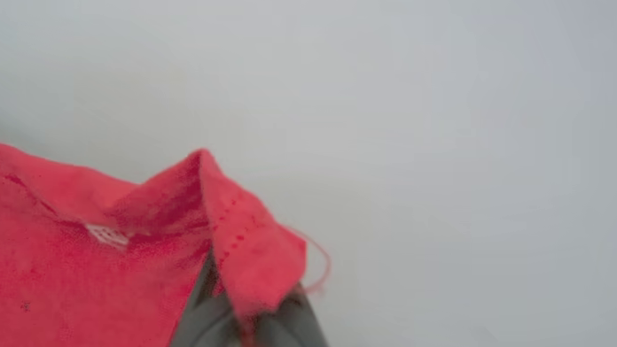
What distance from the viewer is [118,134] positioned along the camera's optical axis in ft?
1.62

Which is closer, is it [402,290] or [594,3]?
[594,3]

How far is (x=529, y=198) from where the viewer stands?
378 millimetres

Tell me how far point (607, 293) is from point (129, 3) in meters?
0.51

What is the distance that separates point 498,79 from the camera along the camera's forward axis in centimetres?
35.0

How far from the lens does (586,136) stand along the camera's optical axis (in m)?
0.35

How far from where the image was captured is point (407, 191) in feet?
1.34

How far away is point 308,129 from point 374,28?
0.335ft

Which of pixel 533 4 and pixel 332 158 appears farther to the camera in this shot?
pixel 332 158

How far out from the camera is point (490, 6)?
0.34 m

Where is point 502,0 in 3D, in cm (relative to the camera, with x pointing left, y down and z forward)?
(-13.2, -11.9, 33.1)

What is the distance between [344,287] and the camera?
1.566 ft

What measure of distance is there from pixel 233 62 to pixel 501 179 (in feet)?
0.83

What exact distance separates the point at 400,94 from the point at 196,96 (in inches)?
7.79

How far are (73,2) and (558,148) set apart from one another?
0.47 m

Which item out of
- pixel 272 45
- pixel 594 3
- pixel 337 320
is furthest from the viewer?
pixel 337 320

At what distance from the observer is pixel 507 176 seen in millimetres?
376

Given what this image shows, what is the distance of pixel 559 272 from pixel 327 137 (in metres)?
0.23

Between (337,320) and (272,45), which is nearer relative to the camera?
(272,45)

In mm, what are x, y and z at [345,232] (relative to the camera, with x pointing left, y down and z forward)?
(-36, 59, 447)

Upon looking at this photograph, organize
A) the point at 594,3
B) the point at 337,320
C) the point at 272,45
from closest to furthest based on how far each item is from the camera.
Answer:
the point at 594,3 → the point at 272,45 → the point at 337,320

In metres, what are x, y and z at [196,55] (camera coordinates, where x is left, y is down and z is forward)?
(0.109, -0.116, 0.419)

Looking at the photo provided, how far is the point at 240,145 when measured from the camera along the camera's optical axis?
444 mm
